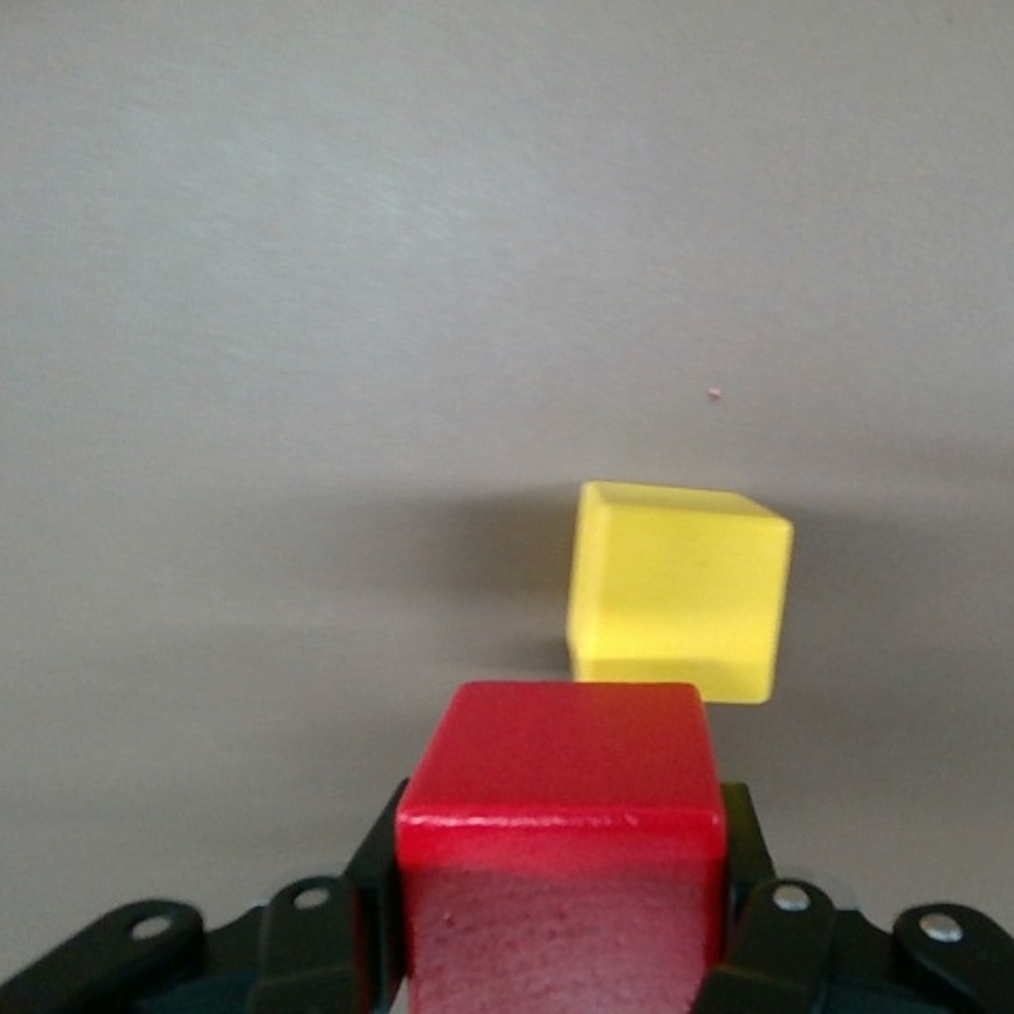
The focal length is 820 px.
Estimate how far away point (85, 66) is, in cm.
20.0
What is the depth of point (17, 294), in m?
0.21
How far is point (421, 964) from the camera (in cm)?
12.5
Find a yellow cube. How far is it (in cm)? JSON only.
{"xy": [681, 569], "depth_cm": 18.9}
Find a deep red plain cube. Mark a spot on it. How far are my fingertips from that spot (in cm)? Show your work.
Where the fingertips would meet: pixel (572, 825), depth: about 16.4 cm
Deep red plain cube: pixel (562, 812), depth: about 12.2 cm
Ahead = object depth - fingertip depth = 12.2 - 16.4 = -4.2 cm
Right of the fingertips: about 0.1 cm
Down from the fingertips: about -1.8 cm
Distance = sqrt(ahead^2 + right^2 + down^2) = sqrt((-4.2)^2 + 0.1^2 + (-1.8)^2) = 4.6 cm
